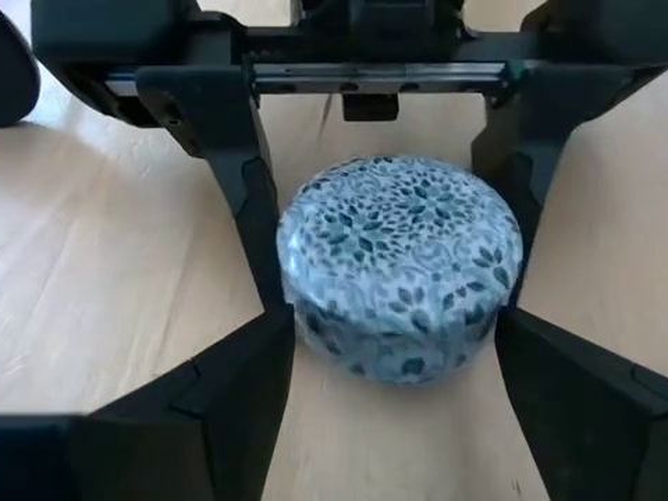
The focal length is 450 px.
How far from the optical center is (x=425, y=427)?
0.124 m

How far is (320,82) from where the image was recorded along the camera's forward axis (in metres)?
0.132

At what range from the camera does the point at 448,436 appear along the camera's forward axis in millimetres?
122

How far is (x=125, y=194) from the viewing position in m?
0.176

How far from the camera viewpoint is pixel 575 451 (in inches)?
2.87

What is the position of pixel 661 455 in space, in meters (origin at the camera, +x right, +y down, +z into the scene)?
(0.042, 0.026, 0.055)

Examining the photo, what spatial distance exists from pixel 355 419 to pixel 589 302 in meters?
0.083

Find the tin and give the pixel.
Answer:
(400,265)

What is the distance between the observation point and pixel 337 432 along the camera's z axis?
0.410ft

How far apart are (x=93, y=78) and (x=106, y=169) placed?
62 mm

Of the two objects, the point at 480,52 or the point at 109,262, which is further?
the point at 109,262

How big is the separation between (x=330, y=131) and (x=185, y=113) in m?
0.076

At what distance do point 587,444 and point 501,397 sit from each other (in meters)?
0.059

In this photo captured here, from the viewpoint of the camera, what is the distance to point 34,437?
0.116ft

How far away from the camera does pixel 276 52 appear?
12.6 cm

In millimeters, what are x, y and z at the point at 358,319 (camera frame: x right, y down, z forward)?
(6, 15, 100)

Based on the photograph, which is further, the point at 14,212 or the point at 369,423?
the point at 14,212
